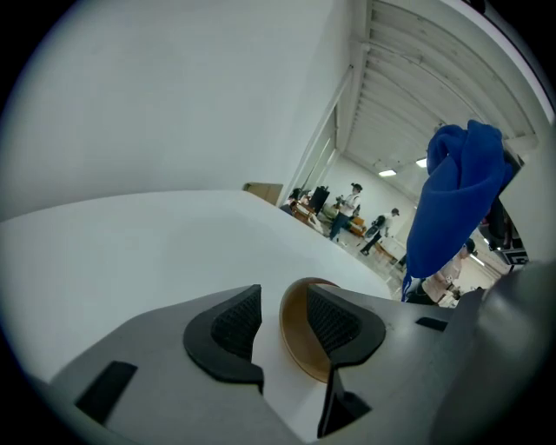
(1) Please identify which of the point at (x=358, y=282) and the point at (x=316, y=149) is nearest the camera. Answer in a sentence.
Solution: From the camera's viewpoint, the closer of the point at (x=358, y=282) and the point at (x=316, y=149) is the point at (x=358, y=282).
(2) i need the depth for the point at (x=205, y=129)
Answer in a sentence.
Solution: The point at (x=205, y=129) lies at roughly 36.4 cm from the camera.
(3) What's the distance from my viewpoint to the point at (x=273, y=103)? Answer in a sentence.
Solution: The photo places the point at (x=273, y=103) at a depth of 54.1 cm.
